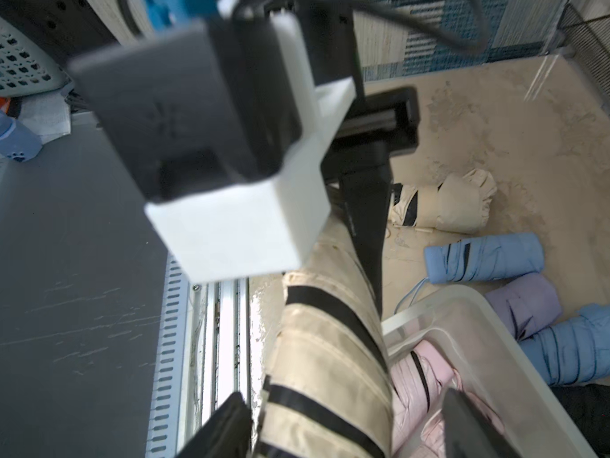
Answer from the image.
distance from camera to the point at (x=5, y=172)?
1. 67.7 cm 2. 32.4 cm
1
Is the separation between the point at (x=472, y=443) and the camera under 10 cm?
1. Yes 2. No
1
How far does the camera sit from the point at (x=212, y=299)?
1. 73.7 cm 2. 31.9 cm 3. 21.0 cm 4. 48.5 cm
4
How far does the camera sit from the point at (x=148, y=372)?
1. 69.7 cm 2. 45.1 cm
2
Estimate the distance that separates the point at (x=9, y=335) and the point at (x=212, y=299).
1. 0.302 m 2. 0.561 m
1
